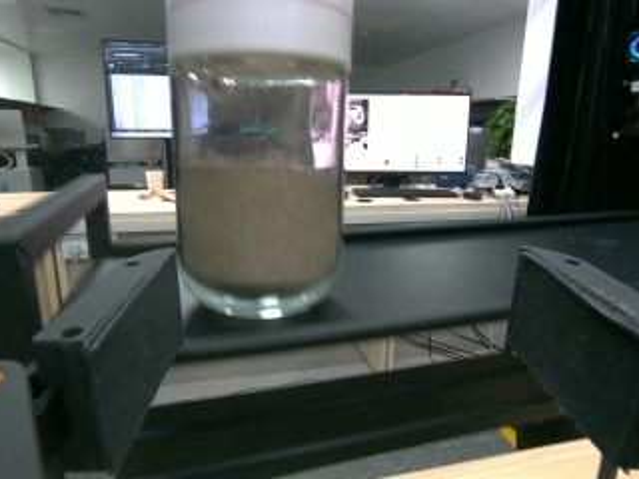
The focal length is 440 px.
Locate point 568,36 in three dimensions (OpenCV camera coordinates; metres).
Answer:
(0.591, -0.483, 1.036)

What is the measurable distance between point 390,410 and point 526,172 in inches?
66.32

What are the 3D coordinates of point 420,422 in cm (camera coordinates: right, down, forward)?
(5.9, 10.8, 25.7)

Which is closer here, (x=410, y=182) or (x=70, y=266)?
(x=70, y=266)

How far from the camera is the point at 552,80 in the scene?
1.08m

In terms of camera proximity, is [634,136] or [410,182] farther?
[410,182]

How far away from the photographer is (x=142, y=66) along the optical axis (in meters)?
3.60

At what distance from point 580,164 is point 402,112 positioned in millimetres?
863

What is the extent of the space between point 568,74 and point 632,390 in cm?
122.3

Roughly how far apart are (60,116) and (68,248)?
434.7 centimetres

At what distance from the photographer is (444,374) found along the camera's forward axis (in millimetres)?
256

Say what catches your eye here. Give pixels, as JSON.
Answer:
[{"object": "jar", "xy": [258, 200]}, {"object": "shelf", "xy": [508, 264]}]

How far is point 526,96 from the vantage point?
2023 millimetres

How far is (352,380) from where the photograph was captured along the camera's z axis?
242mm

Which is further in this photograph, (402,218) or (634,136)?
(402,218)

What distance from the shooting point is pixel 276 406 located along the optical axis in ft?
0.76

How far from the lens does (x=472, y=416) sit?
261mm

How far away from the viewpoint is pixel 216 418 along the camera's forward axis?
22.4cm
